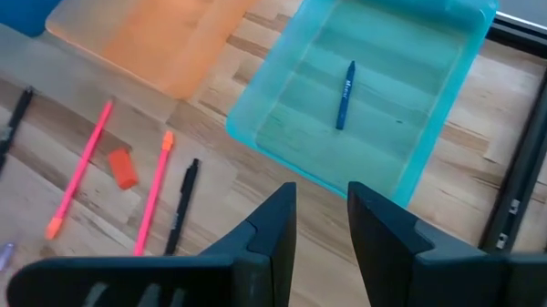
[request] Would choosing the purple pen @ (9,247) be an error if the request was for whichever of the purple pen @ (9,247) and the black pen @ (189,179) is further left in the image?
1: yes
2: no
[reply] 2
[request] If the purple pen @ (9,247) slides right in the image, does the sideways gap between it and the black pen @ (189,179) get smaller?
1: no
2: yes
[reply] 2
